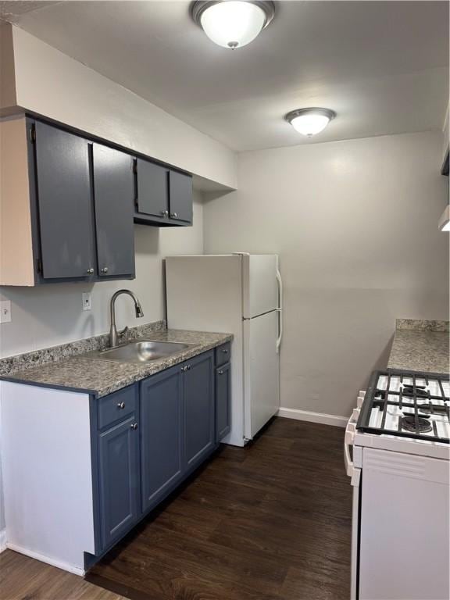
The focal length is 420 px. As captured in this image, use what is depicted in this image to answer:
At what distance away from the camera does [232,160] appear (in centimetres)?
381

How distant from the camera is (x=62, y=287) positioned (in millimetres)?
2469

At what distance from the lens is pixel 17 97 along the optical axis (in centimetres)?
176

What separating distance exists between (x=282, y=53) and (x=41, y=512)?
2521 mm

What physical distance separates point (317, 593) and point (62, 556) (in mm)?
1218

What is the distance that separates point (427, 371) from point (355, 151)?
2.07m

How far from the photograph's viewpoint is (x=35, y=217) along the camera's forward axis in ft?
6.30

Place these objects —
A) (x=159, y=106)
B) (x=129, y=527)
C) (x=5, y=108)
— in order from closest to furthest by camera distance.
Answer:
(x=5, y=108)
(x=129, y=527)
(x=159, y=106)

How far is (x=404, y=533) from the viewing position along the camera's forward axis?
1391 mm

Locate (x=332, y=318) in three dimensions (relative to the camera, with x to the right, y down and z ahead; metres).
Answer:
(0.94, 0.16, 3.66)

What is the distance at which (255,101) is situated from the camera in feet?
8.53

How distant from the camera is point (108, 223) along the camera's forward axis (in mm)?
2334

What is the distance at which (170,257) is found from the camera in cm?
344

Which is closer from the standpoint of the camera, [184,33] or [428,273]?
[184,33]

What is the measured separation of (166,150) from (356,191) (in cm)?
165

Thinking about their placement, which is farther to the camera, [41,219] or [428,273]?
[428,273]

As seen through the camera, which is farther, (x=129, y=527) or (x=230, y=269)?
(x=230, y=269)

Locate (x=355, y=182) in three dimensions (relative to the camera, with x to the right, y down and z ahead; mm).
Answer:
(1086, -982, 3488)

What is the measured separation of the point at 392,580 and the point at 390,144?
3.01m

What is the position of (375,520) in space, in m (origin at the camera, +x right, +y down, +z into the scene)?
(0.51, 0.75, 1.43)

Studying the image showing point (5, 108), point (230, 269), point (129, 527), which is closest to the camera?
point (5, 108)

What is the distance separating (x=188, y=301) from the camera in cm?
340

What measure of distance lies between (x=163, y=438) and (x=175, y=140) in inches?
77.7
